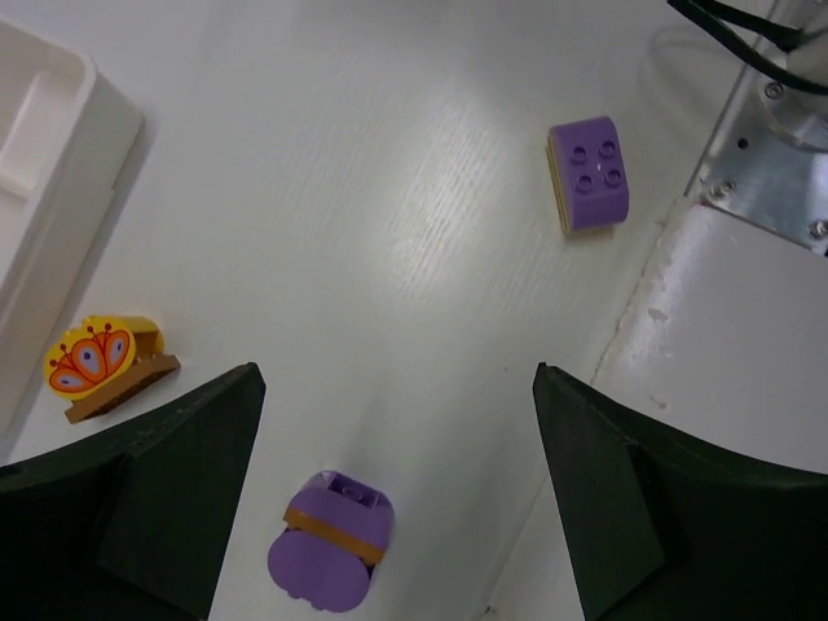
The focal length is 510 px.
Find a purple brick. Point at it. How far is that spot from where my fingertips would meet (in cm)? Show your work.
Where the fingertips would meet: pixel (395, 374), depth ≈ 14.9 cm
Purple brick: pixel (585, 149), depth ≈ 27.8 cm
Forward = object depth - fingertip depth = 27.8 - 14.9 = 12.9 cm
Right of the fingertips ≈ 9.8 cm
Down from the fingertips ≈ -10.7 cm
Distance = √(forward² + right² + down²) = √(12.9² + 9.8² + (-10.7)²) = 19.4 cm
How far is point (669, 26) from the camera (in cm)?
30.9
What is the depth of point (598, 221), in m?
0.289
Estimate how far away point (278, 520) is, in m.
0.329
